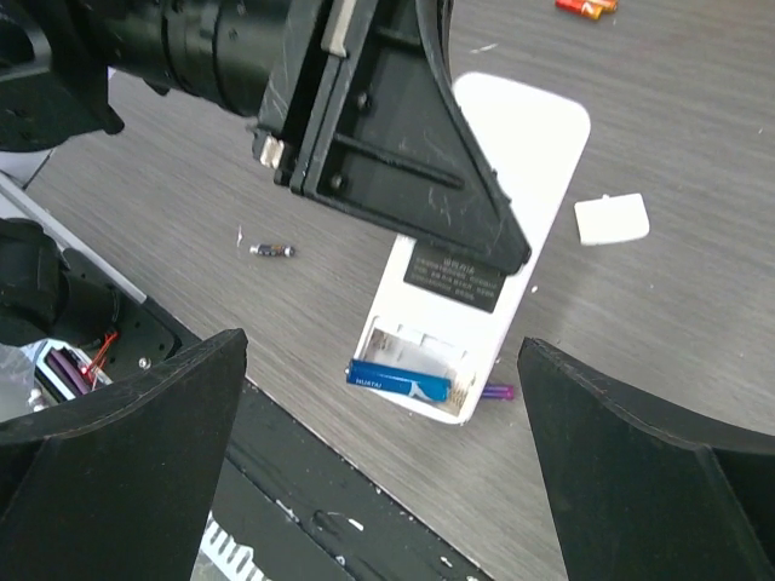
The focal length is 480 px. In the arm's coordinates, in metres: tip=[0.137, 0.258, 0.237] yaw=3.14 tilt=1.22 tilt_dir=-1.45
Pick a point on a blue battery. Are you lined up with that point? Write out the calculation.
Blue battery: at (365, 374)
Going straight down, the gripper lands at: (420, 371)
Gap right in the picture ≈ -0.019 m
Gap up in the picture ≈ -0.002 m
Picture right, in the arm's axes = (cos(yaw), sin(yaw)) = (cos(3.14), sin(3.14)) = (-1.000, 0.002)
Picture up, in the arm's axes = (-sin(yaw), cos(yaw)) = (-0.002, -1.000)
Move = gap right × picture right + gap up × picture up = -0.019 × (-1.000, 0.002) + (-0.002) × (-0.002, -1.000) = (0.019, 0.002) m
Target = tip + move = (0.137, 0.258) + (0.019, 0.002) = (0.156, 0.260) m
Length of the move = √(0.019² + 0.002²) = 0.019 m
Lined up (within 0.02 m)? 0.019 < 0.02, so yes
